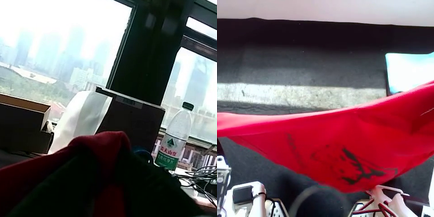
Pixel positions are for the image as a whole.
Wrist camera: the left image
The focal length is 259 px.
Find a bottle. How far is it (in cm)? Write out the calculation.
Location: (173, 138)
Edge pixels: (165, 130), (186, 139)
Size in the image = sqrt((186 - 165)^2 + (139 - 130)^2) = 23 px
Real size: about 6.8 cm
Distance from the camera = focal length * real size / size in the image = 259 * 6.8 / 23 = 76.6 cm
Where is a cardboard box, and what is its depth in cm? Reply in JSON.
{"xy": [1, 121], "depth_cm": 59.6}
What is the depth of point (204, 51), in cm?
103.6
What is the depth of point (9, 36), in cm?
91.7
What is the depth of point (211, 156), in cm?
116.7
